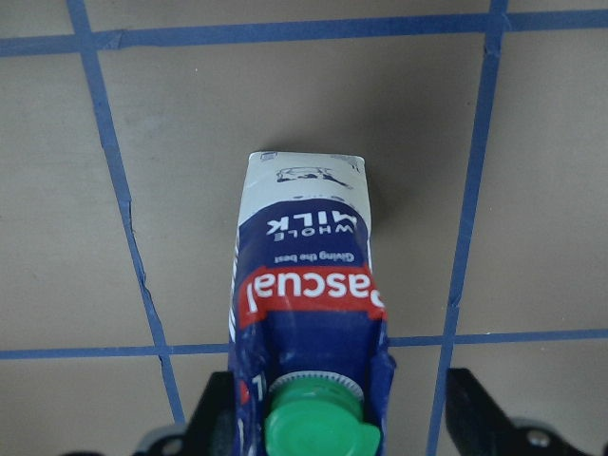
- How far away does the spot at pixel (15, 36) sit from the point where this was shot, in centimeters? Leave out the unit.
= 25.4
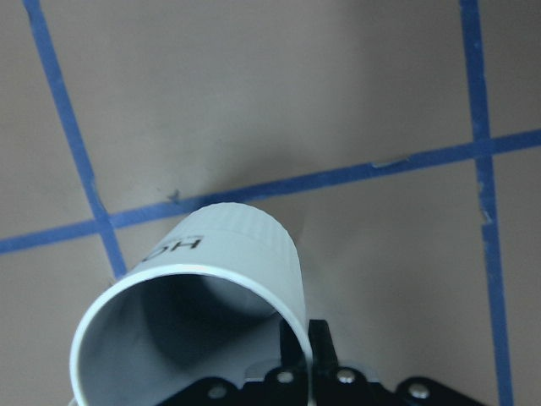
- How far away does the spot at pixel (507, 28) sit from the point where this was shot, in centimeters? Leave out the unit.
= 21.5
